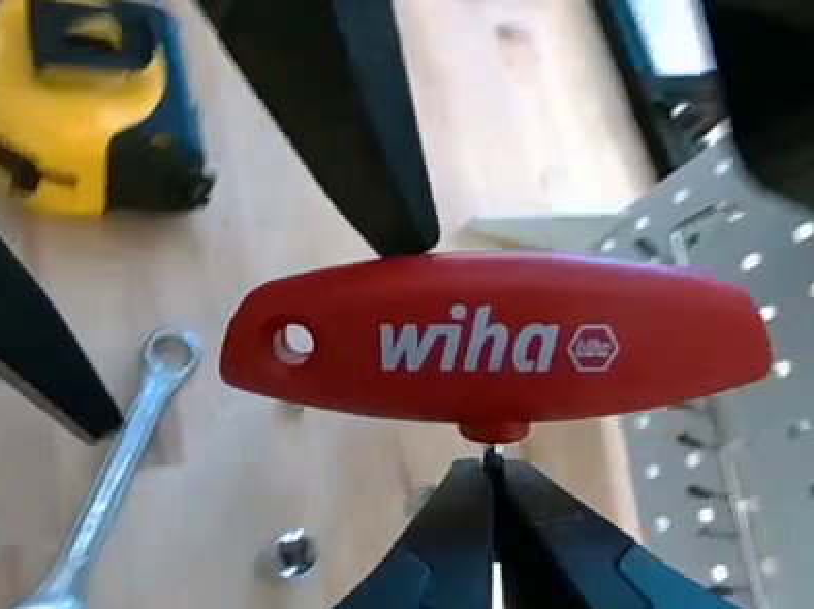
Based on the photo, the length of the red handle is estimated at 76 mm.
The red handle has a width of 27 mm.
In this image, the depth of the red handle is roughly 89 mm.
